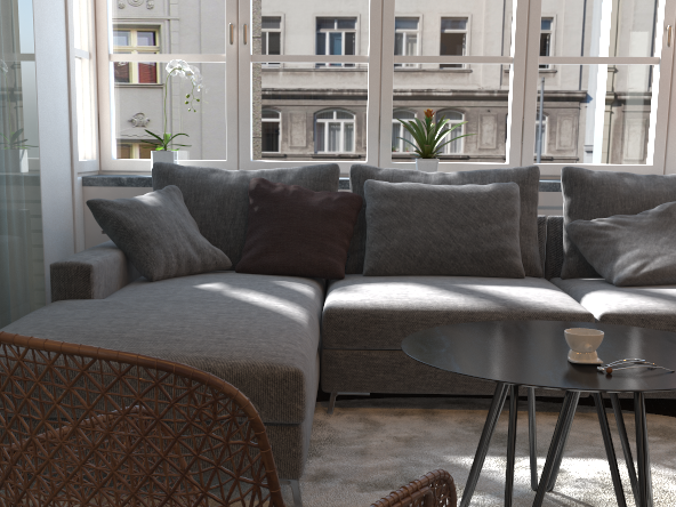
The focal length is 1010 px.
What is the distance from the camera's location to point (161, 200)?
13.7 ft

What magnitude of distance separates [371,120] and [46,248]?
1714 millimetres

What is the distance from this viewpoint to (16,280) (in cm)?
378

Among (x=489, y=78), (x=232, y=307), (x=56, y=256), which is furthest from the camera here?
(x=489, y=78)

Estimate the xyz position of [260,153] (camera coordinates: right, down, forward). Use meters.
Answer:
(-4.60, -5.89, 60.85)

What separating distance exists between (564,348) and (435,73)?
2259 inches

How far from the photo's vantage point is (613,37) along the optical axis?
5317 centimetres

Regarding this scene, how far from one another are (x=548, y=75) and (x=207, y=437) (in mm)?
57457

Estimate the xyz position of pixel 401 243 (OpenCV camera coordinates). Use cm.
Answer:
(26, -4, 416)

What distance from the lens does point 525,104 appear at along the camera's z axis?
4968mm

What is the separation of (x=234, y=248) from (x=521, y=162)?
5.13 ft

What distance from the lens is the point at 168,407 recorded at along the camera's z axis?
1250mm

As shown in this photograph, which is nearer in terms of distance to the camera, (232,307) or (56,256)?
(232,307)

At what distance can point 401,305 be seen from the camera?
3586 millimetres

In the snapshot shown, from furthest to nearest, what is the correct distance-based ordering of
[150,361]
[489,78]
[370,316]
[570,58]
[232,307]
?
1. [489,78]
2. [570,58]
3. [370,316]
4. [232,307]
5. [150,361]

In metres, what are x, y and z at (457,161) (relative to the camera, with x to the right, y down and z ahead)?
(6.79, -5.18, 58.60)

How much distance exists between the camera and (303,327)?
3103mm

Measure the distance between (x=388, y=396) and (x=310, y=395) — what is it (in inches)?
50.6

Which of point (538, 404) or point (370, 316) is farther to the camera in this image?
point (538, 404)

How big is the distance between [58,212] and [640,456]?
2.80m

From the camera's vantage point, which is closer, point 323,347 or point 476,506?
point 476,506

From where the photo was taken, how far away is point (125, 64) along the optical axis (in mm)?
62105

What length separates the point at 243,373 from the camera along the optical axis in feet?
8.46
